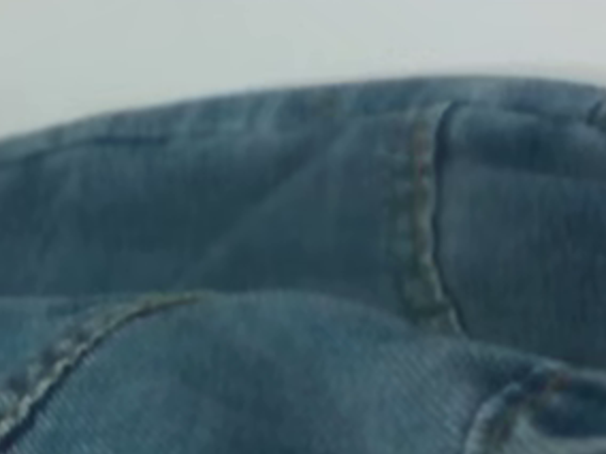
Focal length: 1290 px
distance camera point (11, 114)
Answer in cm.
I'd say 42.4 cm.

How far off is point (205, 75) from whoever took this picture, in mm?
Its depth is about 378 mm.

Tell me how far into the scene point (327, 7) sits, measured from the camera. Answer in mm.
Somewhere near 359 mm.

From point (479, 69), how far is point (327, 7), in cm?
Around 5.3 cm.

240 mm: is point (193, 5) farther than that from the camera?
yep

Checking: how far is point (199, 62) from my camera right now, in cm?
It's roughly 38.1 cm from the lens.

